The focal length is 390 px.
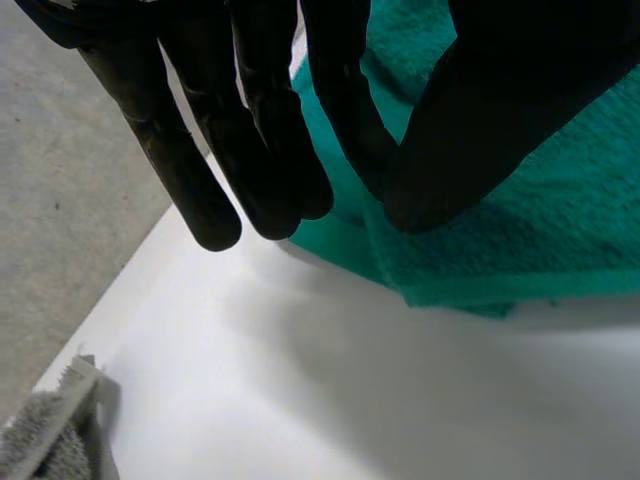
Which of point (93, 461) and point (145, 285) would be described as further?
point (145, 285)

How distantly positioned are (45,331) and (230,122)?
45.3 cm

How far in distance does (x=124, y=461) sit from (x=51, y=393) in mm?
51

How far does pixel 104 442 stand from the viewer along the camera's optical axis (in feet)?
0.723

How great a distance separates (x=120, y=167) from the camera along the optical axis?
486 mm

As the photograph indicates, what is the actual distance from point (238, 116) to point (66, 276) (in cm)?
43.4

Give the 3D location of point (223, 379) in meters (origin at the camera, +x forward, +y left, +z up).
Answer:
(0.189, 0.047, -0.066)

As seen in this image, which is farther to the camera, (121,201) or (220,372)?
(121,201)

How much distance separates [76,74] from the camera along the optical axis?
1.488 ft

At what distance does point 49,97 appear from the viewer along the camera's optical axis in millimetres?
439

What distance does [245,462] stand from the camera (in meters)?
0.149

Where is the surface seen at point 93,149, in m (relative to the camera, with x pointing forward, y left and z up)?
(0.468, 0.273, 0.113)

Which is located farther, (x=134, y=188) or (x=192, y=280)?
(x=134, y=188)

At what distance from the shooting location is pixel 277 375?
0.172 metres

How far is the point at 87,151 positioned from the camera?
0.464 metres

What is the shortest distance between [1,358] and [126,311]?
195mm

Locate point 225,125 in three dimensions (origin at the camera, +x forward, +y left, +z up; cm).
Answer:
(12.5, 3.0, 3.8)

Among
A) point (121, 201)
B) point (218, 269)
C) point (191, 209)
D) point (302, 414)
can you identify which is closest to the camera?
point (191, 209)

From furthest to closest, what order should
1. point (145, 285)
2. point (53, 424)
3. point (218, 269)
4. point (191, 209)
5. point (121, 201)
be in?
point (121, 201), point (145, 285), point (218, 269), point (53, 424), point (191, 209)

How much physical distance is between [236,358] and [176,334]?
7.8 centimetres

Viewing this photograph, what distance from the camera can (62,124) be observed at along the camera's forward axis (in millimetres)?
448

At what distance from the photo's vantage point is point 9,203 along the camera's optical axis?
16.60 inches

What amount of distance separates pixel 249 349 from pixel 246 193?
9.7cm
